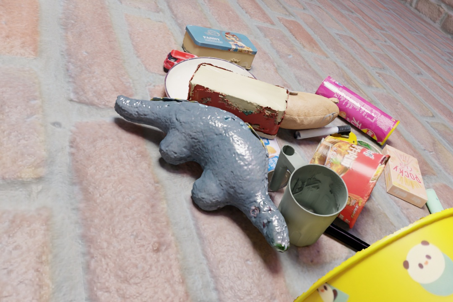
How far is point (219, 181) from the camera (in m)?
0.536
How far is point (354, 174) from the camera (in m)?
0.598
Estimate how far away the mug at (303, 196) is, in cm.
56.5
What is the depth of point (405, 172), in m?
0.839
